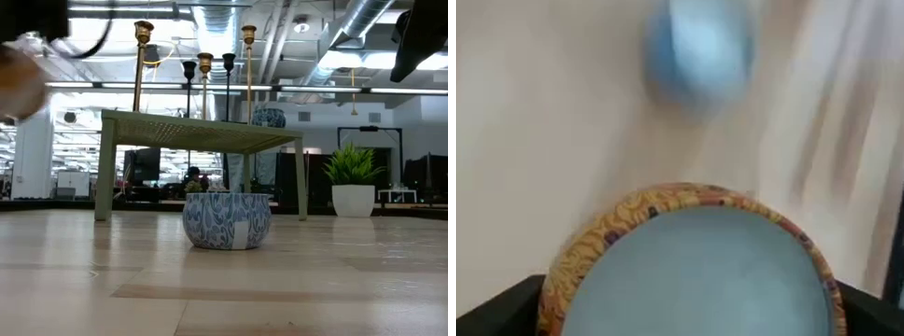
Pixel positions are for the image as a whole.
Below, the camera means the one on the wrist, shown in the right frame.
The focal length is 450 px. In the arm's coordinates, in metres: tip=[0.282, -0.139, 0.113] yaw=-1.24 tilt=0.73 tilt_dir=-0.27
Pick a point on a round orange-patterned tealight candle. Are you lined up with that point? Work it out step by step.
Round orange-patterned tealight candle: pixel (693, 331)
Spot straight below the gripper: (680, 300)
Offset right in the image ~ -0.008 m (measured in the arm's xy plane; from this camera angle, the point appears right of the landing spot)
Offset up in the image ~ -0.007 m
Image right, in the arm's axes = (cos(yaw), sin(yaw)) = (cos(-1.24), sin(-1.24)) = (0.325, -0.946)
Image up, in the arm's axes = (-sin(yaw), cos(yaw)) = (0.946, 0.325)
Move = offset right * image right + offset up * image up = -0.008 * (0.325, -0.946) + (-0.007) * (0.946, 0.325) = (-0.009, 0.005) m
Target = tip + move = (0.282, -0.139) + (-0.009, 0.005) = (0.273, -0.134) m
Length of the move = sqrt((-0.009)**2 + 0.005**2) = 0.010 m
Lined up (within 0.02 m)? 0.010 < 0.02, so yes
